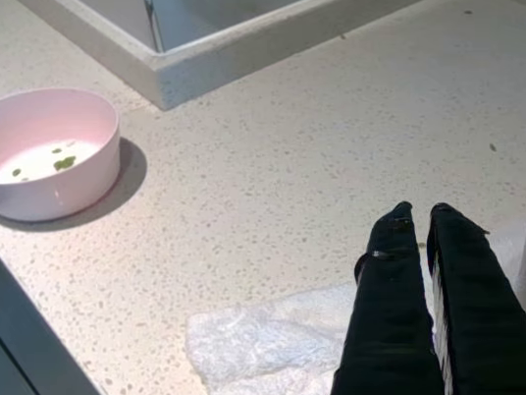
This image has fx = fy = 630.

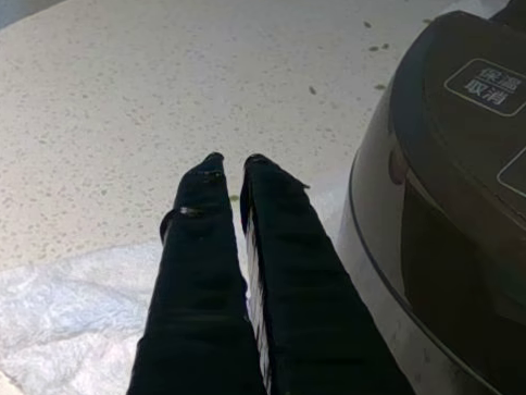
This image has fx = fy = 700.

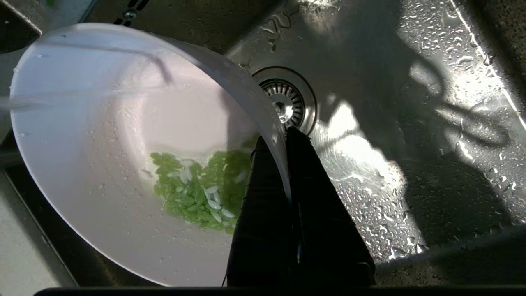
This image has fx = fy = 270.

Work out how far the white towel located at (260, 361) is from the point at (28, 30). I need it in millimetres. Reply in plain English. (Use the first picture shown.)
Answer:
Around 505 millimetres, point to point.
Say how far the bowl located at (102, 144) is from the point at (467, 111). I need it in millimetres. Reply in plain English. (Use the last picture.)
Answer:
Looks like 324 millimetres.
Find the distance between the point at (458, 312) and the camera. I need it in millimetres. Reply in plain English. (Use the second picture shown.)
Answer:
The point at (458, 312) sits about 179 millimetres away.
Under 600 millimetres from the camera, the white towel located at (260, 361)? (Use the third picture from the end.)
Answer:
yes
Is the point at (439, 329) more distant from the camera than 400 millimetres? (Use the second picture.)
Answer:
no
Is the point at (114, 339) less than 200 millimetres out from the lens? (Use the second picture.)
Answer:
no
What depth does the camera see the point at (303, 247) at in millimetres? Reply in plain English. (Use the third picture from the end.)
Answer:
430 millimetres from the camera.
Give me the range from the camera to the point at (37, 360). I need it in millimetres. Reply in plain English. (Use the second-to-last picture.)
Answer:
Roughly 328 millimetres.
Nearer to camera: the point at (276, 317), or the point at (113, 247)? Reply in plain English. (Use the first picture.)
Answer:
It looks like the point at (276, 317) is nearer.
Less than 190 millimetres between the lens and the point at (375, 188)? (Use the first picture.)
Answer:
no
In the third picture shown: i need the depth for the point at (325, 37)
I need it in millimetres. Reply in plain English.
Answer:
Its depth is about 301 millimetres.
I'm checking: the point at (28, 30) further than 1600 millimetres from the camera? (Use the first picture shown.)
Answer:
no
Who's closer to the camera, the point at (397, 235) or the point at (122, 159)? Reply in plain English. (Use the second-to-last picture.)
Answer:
Pretty sure it's the point at (397, 235).
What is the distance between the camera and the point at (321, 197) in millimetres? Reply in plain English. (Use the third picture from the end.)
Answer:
About 468 millimetres from the camera.
